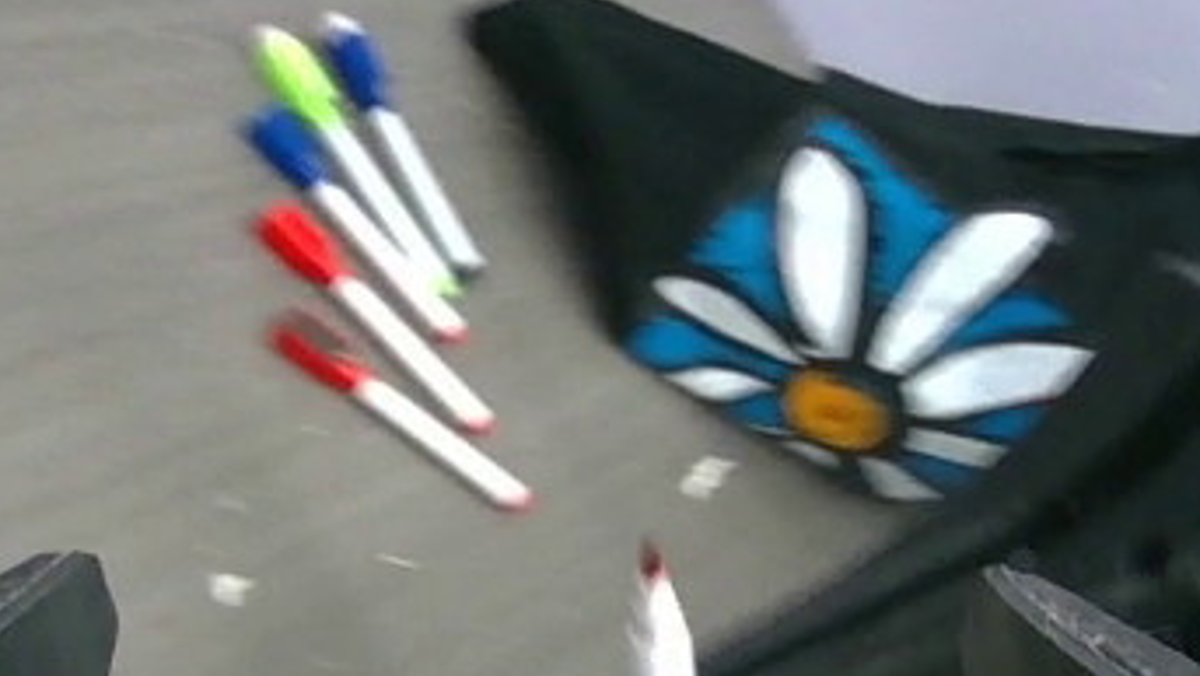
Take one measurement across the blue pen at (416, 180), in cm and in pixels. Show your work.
True size ≈ 11.0 cm
Endpoints: (333, 16), (466, 278)
Size in pixels = sqrt((466 - 333)^2 + (278 - 16)^2) = 294 px
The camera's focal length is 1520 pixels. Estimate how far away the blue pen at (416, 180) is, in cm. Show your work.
Distance from the camera = focal length * true size / size in pixels = 1520 * 11.0 / 294 = 56.9 cm
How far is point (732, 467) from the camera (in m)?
0.627
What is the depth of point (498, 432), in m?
0.543
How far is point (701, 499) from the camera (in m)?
0.604
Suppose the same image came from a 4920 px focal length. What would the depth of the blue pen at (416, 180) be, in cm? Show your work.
Distance from the camera = focal length * true size / size in pixels = 4920 * 11.0 / 294 = 184.1 cm
